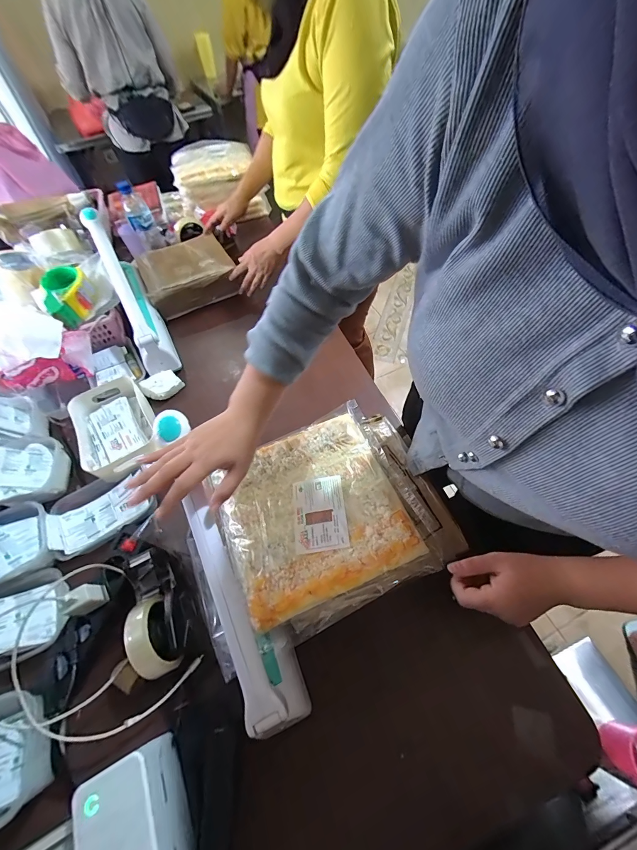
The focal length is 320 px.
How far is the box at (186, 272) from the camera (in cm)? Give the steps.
Edges: (146, 293), (233, 260)
Real span ≈ 26.5 cm
Apparent span = √((233 − 146)² + (293 − 260)²) = 93 px
Depth = focal length × real span ÷ apparent span = 320 × 26.5 ÷ 93 = 91.2 cm
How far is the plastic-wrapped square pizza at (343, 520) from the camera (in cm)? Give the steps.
Edges: (235, 571), (413, 479)
Real span ≈ 29.3 cm
Apparent span = √((413 − 235)² + (571 − 479)²) = 200 px
Depth = focal length × real span ÷ apparent span = 320 × 29.3 ÷ 200 = 46.9 cm
